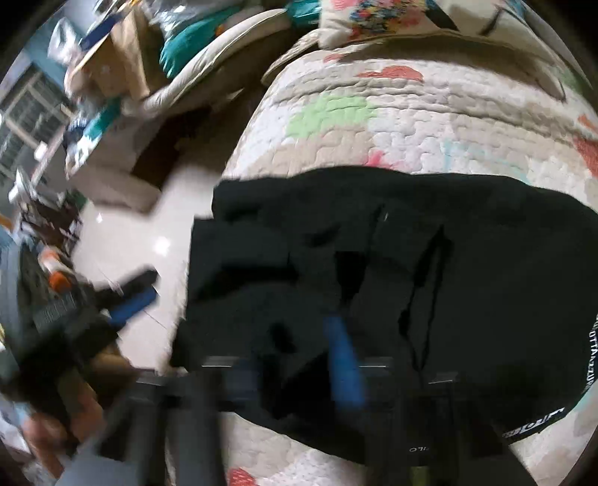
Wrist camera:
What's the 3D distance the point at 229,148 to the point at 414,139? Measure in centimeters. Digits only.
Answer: 87.1
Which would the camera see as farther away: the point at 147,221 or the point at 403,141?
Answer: point at 147,221
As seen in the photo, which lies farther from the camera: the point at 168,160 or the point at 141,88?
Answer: point at 168,160
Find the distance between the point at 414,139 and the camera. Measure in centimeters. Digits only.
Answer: 17.1
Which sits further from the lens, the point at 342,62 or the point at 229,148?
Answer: point at 229,148
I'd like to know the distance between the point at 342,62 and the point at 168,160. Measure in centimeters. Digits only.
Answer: 101.7
